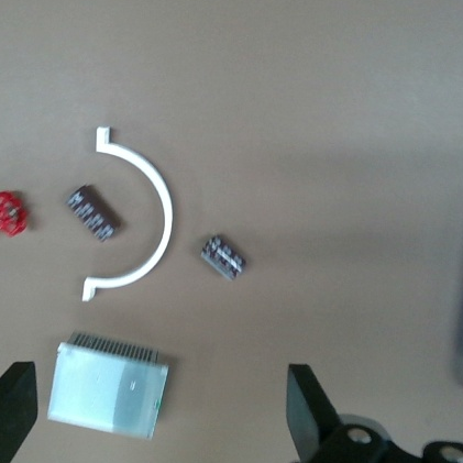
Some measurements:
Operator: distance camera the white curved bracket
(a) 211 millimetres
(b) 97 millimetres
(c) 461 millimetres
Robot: c
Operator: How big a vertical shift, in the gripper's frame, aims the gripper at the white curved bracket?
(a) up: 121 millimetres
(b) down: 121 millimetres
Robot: a
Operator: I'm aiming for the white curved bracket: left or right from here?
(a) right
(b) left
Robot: b
